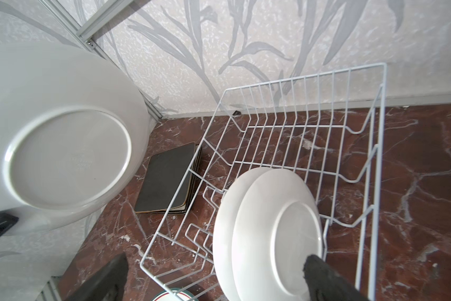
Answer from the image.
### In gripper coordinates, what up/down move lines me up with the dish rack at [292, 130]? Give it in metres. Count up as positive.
-0.057

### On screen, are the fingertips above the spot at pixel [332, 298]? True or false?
True

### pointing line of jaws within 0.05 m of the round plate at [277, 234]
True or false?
False

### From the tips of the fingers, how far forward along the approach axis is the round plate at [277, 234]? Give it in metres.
0.096

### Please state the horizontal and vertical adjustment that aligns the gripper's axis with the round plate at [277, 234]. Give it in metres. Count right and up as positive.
0.081, -0.089

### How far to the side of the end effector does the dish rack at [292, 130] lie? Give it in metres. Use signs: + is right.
0.212

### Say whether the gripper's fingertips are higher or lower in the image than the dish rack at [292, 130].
Lower

